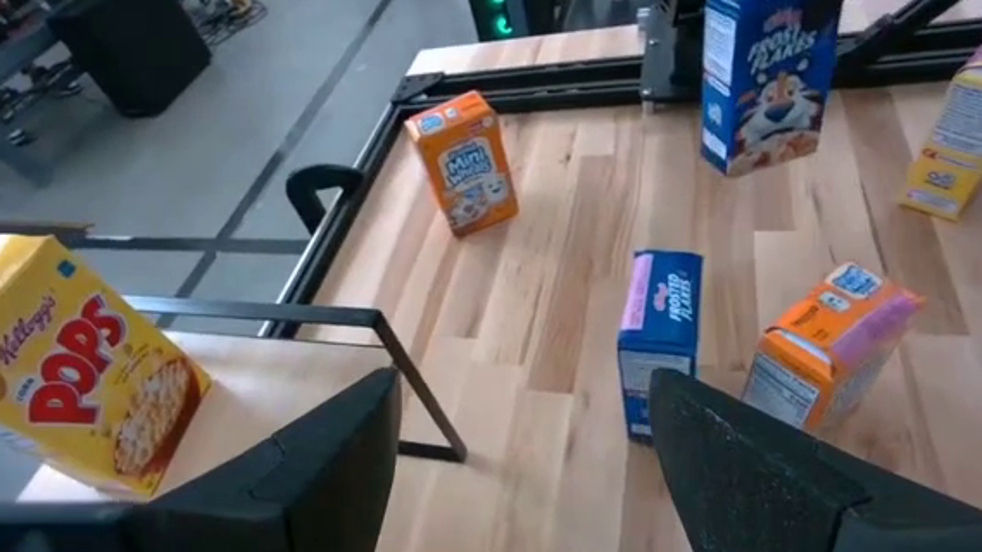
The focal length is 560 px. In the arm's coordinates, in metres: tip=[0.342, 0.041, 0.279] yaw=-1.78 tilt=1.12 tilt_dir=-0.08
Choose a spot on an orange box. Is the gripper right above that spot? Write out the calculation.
Orange box: at (453, 130)
Going straight down, the gripper lands: below the image
Gap right in the image ≈ -0.076 m
Gap up in the image ≈ 0.383 m
Image right, in the arm's axes = (cos(yaw), sin(yaw)) = (cos(-1.78), sin(-1.78)) = (-0.208, -0.978)
Image up, in the arm's axes = (-sin(yaw), cos(yaw)) = (0.978, -0.208)
Move = gap right × image right + gap up × image up = -0.076 × (-0.208, -0.978) + 0.383 × (0.978, -0.208) = (0.390, -0.005) m
Target = tip + move = (0.342, 0.041) + (0.390, -0.005) = (0.732, 0.036) m
Distance to move = √(0.390² + (-0.005)²) = 0.390 m
Lined up (within 0.02 m)? 0.390 ≥ 0.02, so no
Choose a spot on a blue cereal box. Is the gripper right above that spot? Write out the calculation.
Blue cereal box: at (656, 344)
Going straight down, the gripper lands: below the image
Gap right in the image ≈ 0.044 m
Gap up in the image ≈ 0.127 m
Image right, in the arm's axes = (cos(yaw), sin(yaw)) = (cos(-1.78), sin(-1.78)) = (-0.208, -0.978)
Image up, in the arm's axes = (-sin(yaw), cos(yaw)) = (0.978, -0.208)
Move = gap right × image right + gap up × image up = 0.044 × (-0.208, -0.978) + 0.127 × (0.978, -0.208) = (0.115, -0.069) m
Target = tip + move = (0.342, 0.041) + (0.115, -0.069) = (0.457, -0.028) m
Distance to move = √(0.115² + (-0.069)²) = 0.134 m
Lined up (within 0.02 m)? 0.134 ≥ 0.02, so no
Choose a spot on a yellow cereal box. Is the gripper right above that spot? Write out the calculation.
Yellow cereal box: at (57, 371)
Going straight down, the gripper lands: below the image
Gap right in the image ≈ -0.218 m
Gap up in the image ≈ 0.083 m
Image right, in the arm's axes = (cos(yaw), sin(yaw)) = (cos(-1.78), sin(-1.78)) = (-0.208, -0.978)
Image up, in the arm's axes = (-sin(yaw), cos(yaw)) = (0.978, -0.208)
Move = gap right × image right + gap up × image up = -0.218 × (-0.208, -0.978) + 0.083 × (0.978, -0.208) = (0.127, 0.196) m
Target = tip + move = (0.342, 0.041) + (0.127, 0.196) = (0.469, 0.237) m
Distance to move = √(0.127² + 0.196²) = 0.234 m
Lined up (within 0.02 m)? 0.234 ≥ 0.02, so no
